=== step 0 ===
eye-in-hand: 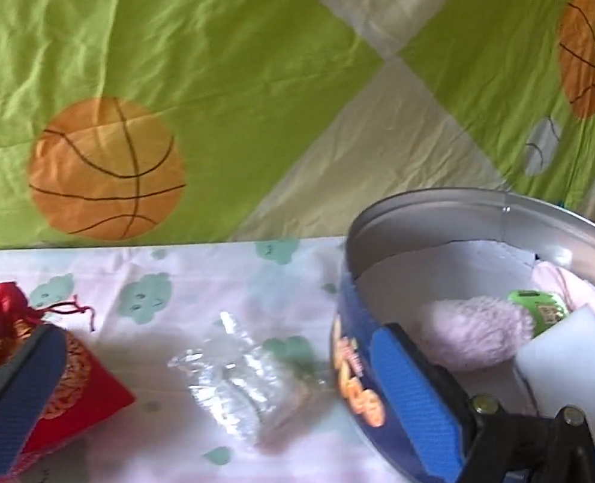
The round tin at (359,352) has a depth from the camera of 0.175 meters.
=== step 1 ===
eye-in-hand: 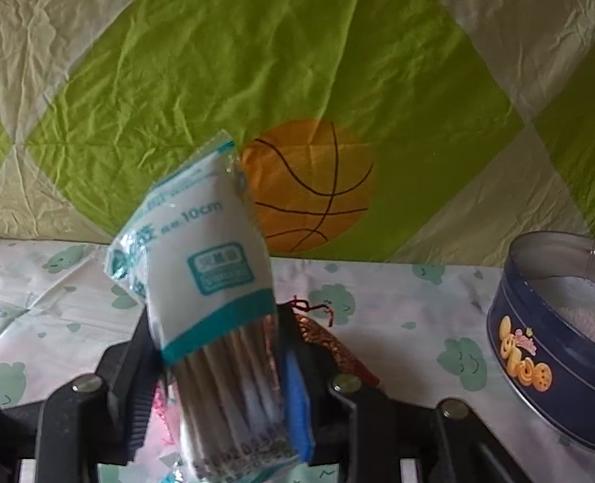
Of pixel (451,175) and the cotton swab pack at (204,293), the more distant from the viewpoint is pixel (451,175).
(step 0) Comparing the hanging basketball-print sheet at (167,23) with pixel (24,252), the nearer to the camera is the hanging basketball-print sheet at (167,23).
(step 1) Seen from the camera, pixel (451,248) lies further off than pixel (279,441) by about 0.320 meters.
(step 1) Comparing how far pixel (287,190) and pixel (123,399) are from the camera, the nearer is pixel (123,399).
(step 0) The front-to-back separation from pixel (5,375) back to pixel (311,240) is 0.289 meters.
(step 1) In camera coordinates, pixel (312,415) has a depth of 0.074 meters.
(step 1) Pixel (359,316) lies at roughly 0.323 meters from the camera.
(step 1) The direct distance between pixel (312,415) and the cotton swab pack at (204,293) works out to 0.046 meters.
